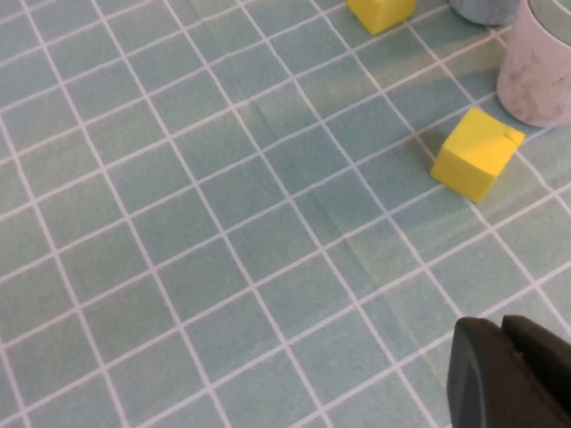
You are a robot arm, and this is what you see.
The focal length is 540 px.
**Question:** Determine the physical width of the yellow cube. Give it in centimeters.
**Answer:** 3.6 cm.

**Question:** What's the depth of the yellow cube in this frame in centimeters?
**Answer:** 31.3 cm.

